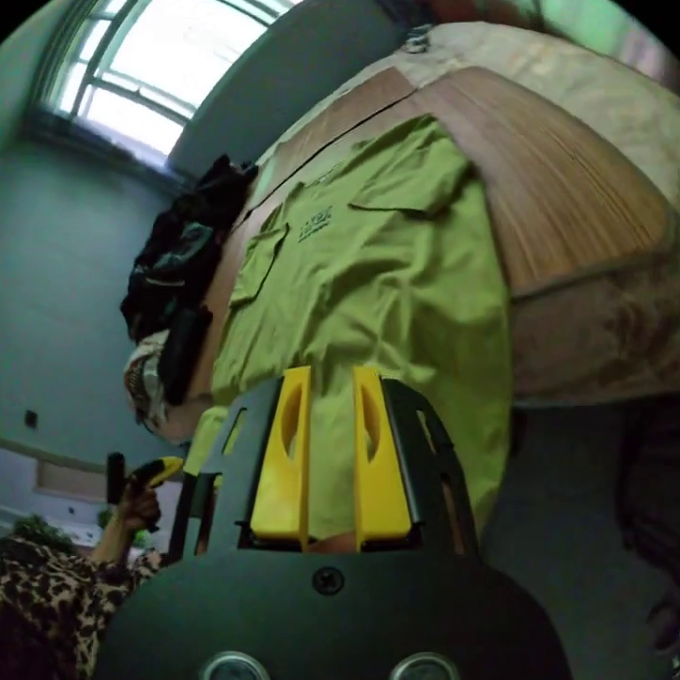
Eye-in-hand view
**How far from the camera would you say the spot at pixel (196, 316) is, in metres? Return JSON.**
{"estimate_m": 0.928}

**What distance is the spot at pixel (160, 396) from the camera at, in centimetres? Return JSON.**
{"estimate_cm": 111.2}

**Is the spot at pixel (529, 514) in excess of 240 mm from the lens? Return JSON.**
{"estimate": true}

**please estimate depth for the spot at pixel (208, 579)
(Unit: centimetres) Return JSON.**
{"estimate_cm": 3.6}

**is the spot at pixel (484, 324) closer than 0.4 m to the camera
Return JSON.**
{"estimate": true}

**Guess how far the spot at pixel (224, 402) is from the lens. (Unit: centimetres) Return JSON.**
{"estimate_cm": 64.5}

